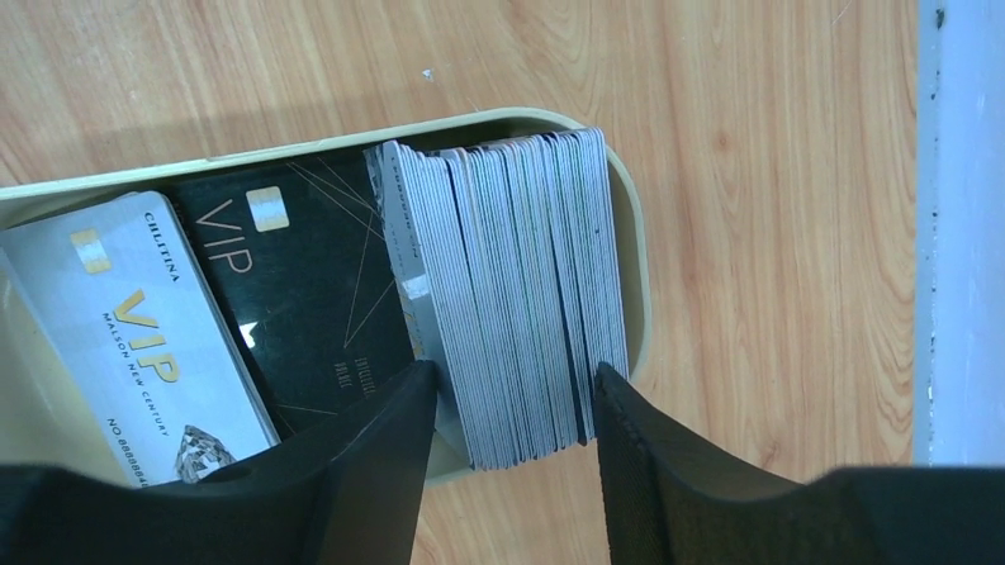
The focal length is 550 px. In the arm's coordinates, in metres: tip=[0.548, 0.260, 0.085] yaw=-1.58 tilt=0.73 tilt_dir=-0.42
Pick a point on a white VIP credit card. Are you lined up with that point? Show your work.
White VIP credit card: pixel (102, 271)
Where the gripper would land if it went straight down: (510, 372)
Error right in the image ≈ -0.101 m
Error up in the image ≈ 0.027 m
Image right, in the arm's axes = (cos(yaw), sin(yaw)) = (cos(-1.58), sin(-1.58)) = (-0.009, -1.000)
Image up, in the arm's axes = (-sin(yaw), cos(yaw)) = (1.000, -0.009)
Move = error right × image right + error up × image up = -0.101 × (-0.009, -1.000) + 0.027 × (1.000, -0.009) = (0.028, 0.101) m
Target = tip + move = (0.548, 0.260) + (0.028, 0.101) = (0.576, 0.361) m
Length of the move = √(0.028² + 0.101²) = 0.105 m
Lined up (within 0.02 m)? 0.105 ≥ 0.02, so no
